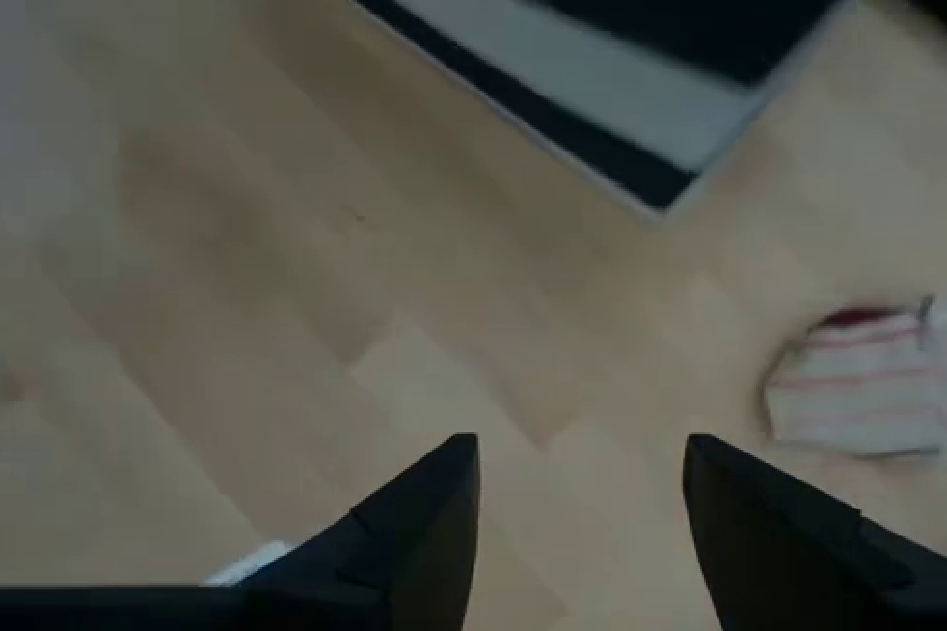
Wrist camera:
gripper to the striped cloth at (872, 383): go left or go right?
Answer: Right.
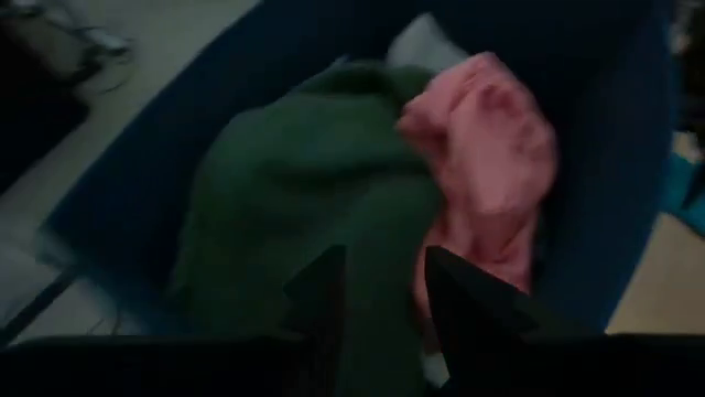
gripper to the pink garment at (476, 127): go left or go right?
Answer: Right.
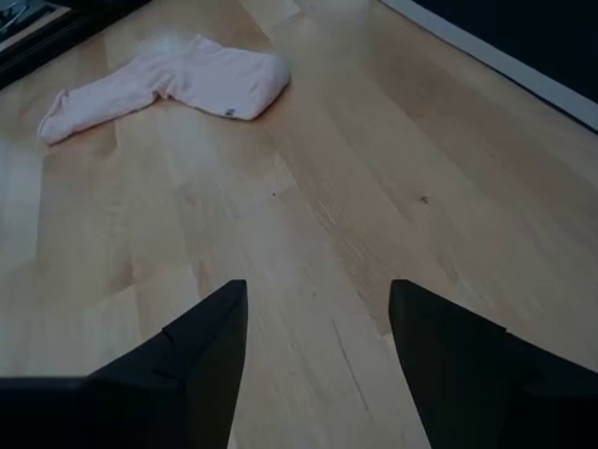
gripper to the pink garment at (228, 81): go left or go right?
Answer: Left.
